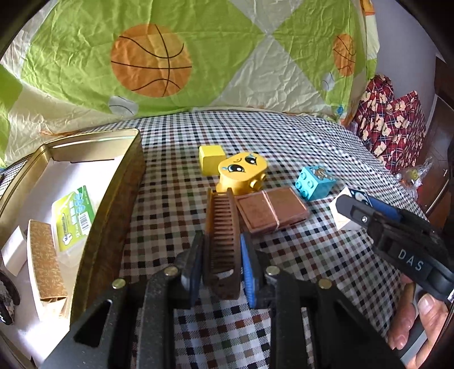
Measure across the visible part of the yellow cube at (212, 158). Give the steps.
Actual size ≈ 3.7 cm
Opposite edges: (212, 145), (212, 176)
Size in the image = 176 - 145 = 31 px
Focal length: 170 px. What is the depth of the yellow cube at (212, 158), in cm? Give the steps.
Distance from the camera = focal length * actual size / size in the image = 170 * 3.7 / 31 = 20.3 cm
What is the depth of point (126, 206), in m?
0.144
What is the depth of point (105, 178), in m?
0.182
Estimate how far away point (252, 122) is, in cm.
34.7
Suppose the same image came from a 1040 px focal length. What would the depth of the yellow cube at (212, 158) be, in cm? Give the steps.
Distance from the camera = focal length * actual size / size in the image = 1040 * 3.7 / 31 = 124.1 cm
